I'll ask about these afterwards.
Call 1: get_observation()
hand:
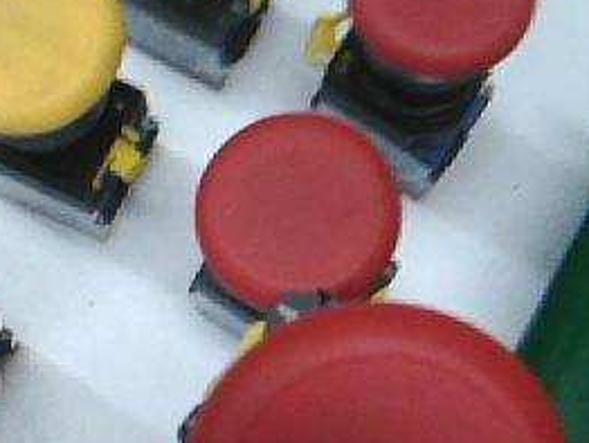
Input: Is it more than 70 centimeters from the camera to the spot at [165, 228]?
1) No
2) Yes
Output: 1
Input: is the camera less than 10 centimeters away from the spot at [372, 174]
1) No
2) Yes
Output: 1
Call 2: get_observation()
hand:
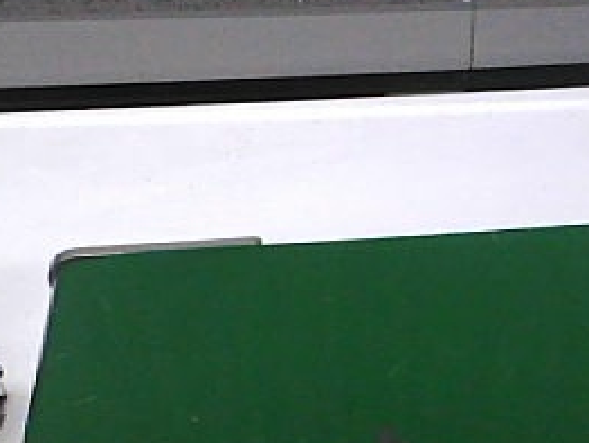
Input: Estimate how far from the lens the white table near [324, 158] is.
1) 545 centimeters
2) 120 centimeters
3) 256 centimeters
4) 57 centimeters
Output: 4
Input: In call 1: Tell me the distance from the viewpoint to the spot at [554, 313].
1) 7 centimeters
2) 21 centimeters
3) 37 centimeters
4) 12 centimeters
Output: 2
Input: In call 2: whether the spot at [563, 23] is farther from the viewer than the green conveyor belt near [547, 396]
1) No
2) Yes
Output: 2
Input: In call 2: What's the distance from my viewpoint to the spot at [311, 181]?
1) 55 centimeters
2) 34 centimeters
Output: 1
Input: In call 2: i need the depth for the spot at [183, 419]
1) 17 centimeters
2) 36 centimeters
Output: 2
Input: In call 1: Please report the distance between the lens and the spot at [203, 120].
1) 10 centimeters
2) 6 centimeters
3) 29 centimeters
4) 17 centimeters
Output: 3
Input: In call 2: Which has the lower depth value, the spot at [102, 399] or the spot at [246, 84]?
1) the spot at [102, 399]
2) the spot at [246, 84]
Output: 1
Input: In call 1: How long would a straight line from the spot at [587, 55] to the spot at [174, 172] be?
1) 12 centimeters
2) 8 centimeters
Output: 1
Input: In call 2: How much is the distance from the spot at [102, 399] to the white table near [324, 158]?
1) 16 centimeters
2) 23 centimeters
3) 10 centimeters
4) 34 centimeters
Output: 2
